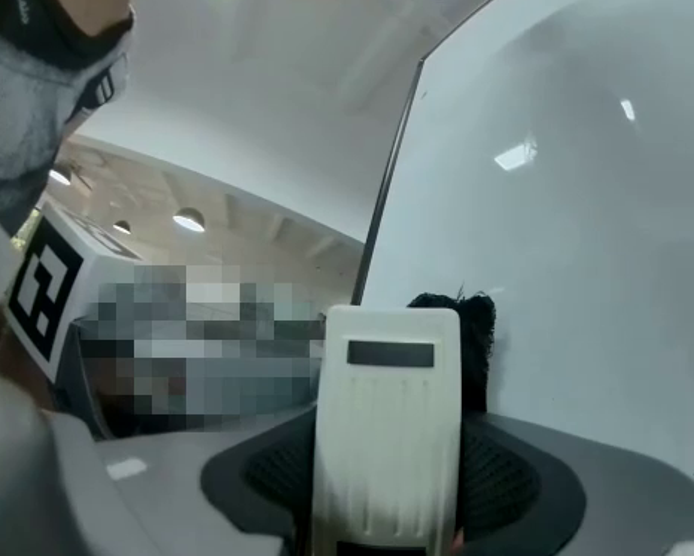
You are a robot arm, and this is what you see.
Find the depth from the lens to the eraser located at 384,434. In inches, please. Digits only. 2.6
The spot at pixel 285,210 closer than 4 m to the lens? yes
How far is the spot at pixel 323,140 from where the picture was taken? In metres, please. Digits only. 2.242
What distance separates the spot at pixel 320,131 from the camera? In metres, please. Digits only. 2.202
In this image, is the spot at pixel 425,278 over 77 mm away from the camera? yes
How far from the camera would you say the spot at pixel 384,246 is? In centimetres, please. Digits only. 21.8
